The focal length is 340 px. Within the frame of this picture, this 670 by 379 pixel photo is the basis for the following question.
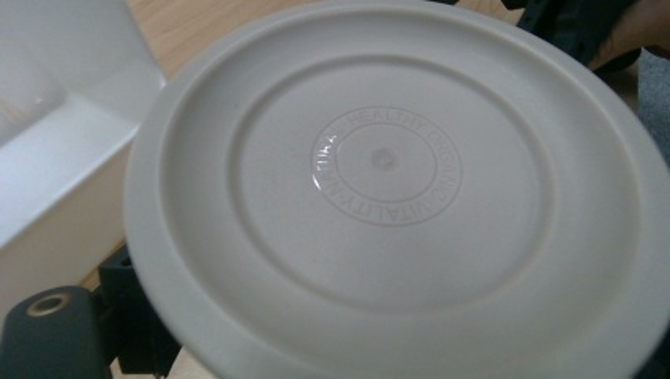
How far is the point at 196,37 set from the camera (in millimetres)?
290

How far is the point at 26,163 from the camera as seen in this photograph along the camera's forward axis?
0.22 metres

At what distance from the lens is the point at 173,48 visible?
0.28m

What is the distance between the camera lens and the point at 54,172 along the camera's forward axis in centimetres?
21.8

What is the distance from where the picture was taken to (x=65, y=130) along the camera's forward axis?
0.24 metres
